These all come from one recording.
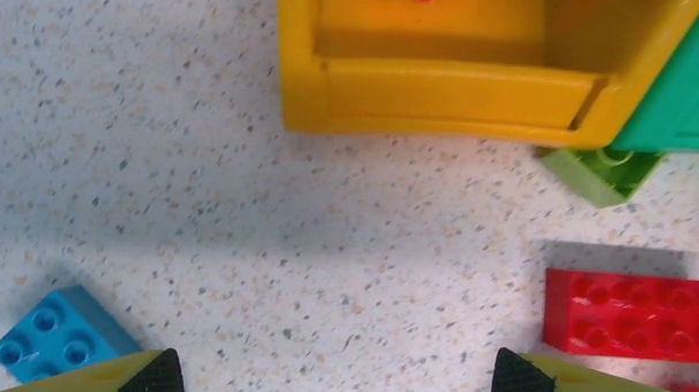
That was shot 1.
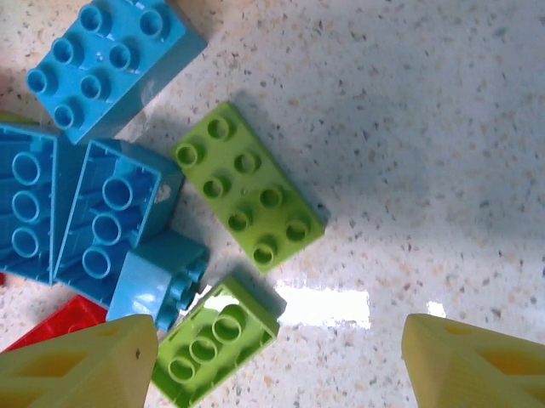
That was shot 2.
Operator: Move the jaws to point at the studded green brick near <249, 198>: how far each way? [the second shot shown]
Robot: left: 11 mm and up: 18 mm
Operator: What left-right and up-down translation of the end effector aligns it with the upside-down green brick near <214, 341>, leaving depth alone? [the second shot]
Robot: left: 27 mm and down: 43 mm
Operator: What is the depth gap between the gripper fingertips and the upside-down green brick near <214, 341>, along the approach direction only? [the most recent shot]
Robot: 34 mm
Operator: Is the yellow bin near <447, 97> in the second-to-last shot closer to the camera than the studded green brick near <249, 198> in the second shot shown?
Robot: no
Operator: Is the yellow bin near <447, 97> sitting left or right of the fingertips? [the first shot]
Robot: right
